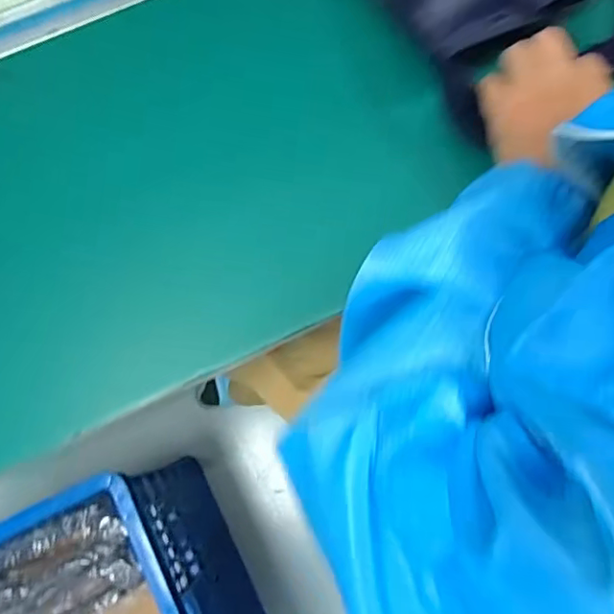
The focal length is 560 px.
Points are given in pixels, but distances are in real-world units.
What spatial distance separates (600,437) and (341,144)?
1.098 ft

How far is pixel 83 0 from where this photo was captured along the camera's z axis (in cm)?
44.8

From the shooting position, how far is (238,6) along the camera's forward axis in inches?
17.35

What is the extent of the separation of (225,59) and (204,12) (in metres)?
0.041

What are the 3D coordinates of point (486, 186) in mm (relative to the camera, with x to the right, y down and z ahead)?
(107, -73, 323)

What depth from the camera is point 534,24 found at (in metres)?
0.371

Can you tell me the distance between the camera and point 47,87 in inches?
17.61

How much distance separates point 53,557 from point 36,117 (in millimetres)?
596

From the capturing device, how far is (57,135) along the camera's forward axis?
0.456 metres

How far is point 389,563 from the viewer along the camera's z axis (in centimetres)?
24.1

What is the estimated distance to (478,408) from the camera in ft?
0.944

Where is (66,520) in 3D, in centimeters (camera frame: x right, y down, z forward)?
(-31.5, 27.7, 78.4)

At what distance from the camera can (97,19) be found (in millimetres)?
448

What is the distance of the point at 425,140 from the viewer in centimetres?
41.1

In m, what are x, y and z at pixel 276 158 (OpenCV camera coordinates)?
(-0.024, -0.127, 0.466)
